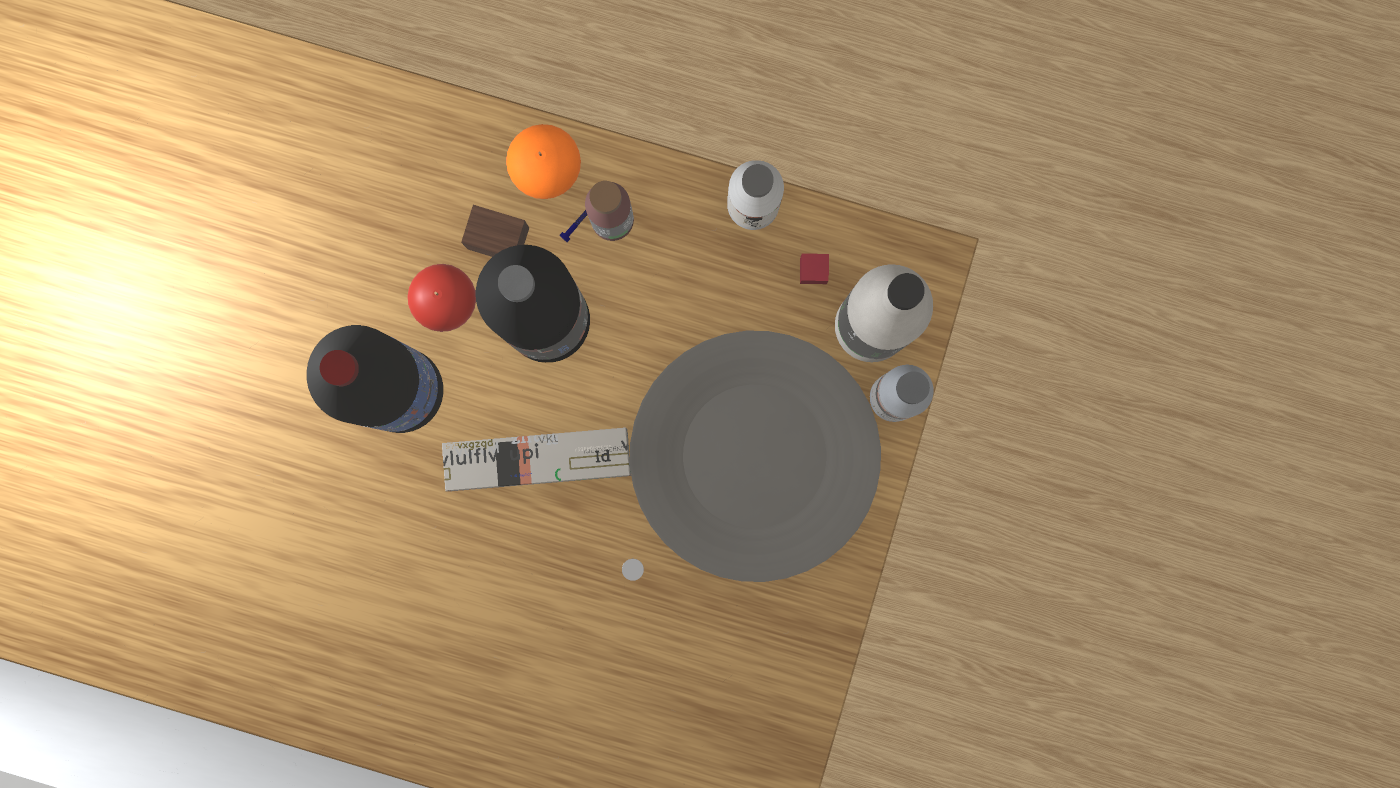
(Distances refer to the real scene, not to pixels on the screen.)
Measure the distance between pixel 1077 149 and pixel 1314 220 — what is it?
1.246 ft

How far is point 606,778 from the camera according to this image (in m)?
1.746

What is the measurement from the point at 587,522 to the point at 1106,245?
1213 mm

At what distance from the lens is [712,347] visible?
68.97 inches

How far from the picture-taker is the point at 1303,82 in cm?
266.9

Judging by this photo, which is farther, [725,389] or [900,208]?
[900,208]

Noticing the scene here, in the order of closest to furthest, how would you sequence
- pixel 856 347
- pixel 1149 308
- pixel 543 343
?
pixel 543 343, pixel 856 347, pixel 1149 308

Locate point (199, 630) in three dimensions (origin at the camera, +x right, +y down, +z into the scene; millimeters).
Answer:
(-509, 240, 1755)

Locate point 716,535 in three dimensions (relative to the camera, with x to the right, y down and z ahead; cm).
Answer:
(1.7, 14.4, 175.2)

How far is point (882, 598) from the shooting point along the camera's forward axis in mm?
2621

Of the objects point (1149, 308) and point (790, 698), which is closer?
point (790, 698)

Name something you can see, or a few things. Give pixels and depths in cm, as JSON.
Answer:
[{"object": "bottle", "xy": [883, 313], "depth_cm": 154.1}, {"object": "cube", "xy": [814, 268], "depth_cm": 174.9}]

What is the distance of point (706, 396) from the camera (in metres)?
1.764

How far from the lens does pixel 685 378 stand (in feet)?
5.758

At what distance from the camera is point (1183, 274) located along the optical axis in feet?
8.697

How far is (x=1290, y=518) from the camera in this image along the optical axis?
2.629 meters

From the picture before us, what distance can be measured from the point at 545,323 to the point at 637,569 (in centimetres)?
34.3

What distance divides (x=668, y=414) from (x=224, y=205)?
507 millimetres
